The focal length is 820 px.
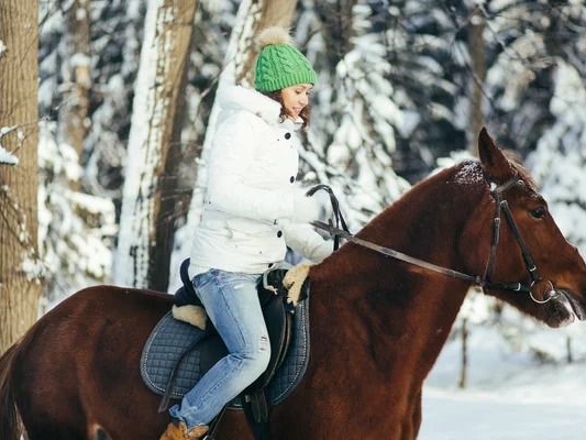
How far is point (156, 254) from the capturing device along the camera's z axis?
8452 mm

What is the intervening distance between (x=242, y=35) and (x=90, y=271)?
769 cm

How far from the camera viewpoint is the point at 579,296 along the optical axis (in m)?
4.11

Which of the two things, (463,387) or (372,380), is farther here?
(463,387)

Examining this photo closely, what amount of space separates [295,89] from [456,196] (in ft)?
3.34

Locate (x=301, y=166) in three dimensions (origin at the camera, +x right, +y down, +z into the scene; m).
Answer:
(0.11, -0.64, 9.84)

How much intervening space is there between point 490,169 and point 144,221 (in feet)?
16.0

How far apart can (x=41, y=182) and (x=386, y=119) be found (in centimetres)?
593

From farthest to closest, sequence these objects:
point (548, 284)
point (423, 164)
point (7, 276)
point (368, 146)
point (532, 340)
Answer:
1. point (423, 164)
2. point (532, 340)
3. point (368, 146)
4. point (7, 276)
5. point (548, 284)

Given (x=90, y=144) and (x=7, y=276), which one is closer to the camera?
(x=7, y=276)

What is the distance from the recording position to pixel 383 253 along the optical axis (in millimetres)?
4301

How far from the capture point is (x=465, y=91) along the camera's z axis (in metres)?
18.2

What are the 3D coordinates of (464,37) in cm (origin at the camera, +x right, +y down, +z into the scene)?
(415, -440, 1992)

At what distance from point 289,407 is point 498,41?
6122 millimetres

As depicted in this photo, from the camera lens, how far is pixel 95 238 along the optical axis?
49.4 ft

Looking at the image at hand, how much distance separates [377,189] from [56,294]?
9008 mm

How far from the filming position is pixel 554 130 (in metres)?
17.4

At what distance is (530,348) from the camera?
17.4 meters

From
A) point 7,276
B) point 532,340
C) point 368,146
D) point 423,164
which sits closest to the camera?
point 7,276

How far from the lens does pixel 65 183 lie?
15.3 metres

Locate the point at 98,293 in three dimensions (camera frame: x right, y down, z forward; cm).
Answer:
(-114, 43, 482)

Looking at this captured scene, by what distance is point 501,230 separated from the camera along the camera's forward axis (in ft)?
13.7

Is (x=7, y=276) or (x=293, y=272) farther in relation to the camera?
(x=7, y=276)
